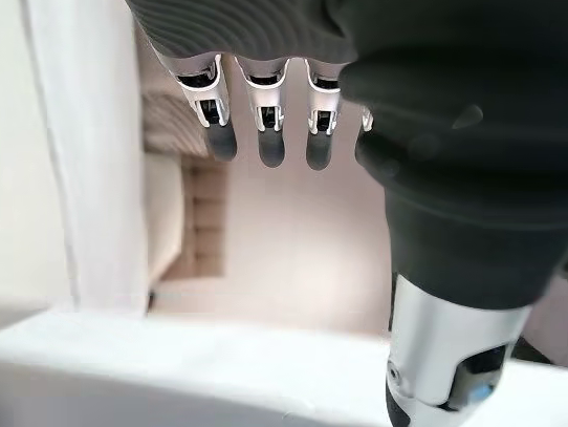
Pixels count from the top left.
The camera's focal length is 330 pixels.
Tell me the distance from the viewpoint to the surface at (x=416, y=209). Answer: 6.6 centimetres
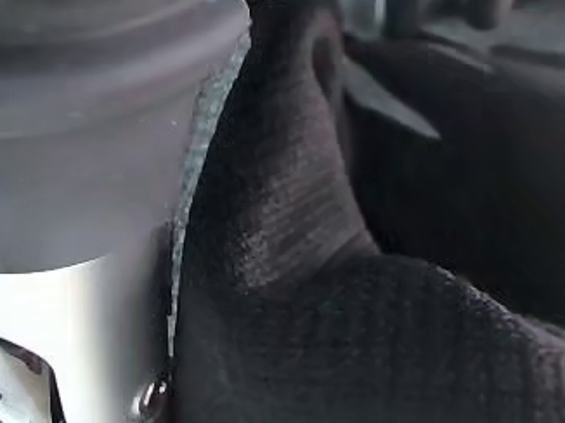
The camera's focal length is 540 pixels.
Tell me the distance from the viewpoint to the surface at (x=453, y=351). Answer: 7.1 centimetres
